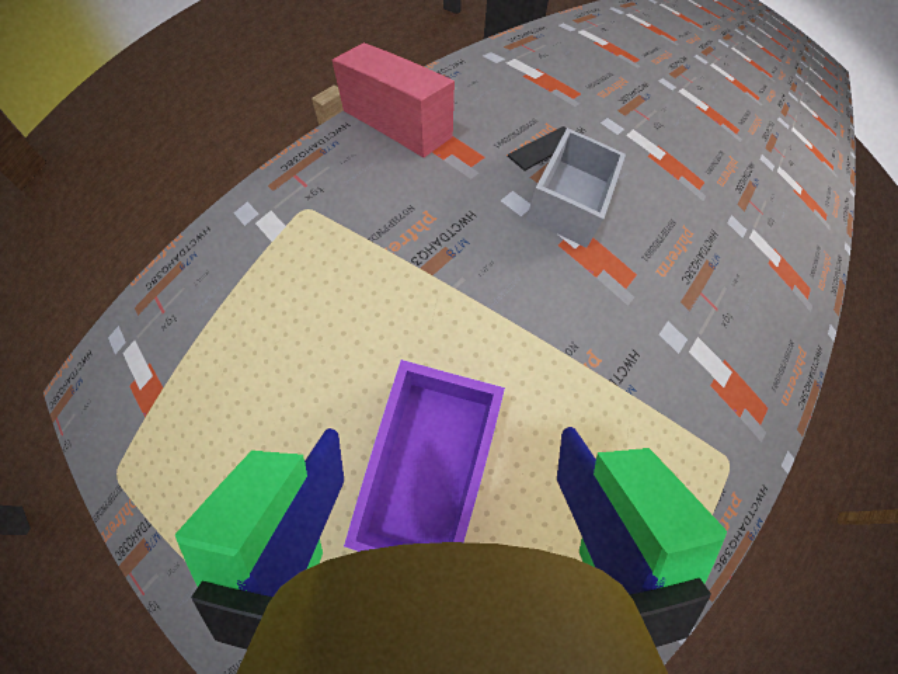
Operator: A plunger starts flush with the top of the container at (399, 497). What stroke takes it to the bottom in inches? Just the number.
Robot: 1.4
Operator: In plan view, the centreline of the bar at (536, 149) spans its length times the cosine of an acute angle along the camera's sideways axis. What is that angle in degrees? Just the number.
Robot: 38
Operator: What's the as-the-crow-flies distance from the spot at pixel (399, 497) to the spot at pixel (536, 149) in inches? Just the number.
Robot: 11.7
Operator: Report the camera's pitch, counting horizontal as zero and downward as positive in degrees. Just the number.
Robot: 71
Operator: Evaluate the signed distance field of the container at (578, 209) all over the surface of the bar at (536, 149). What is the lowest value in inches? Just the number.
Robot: 0.2
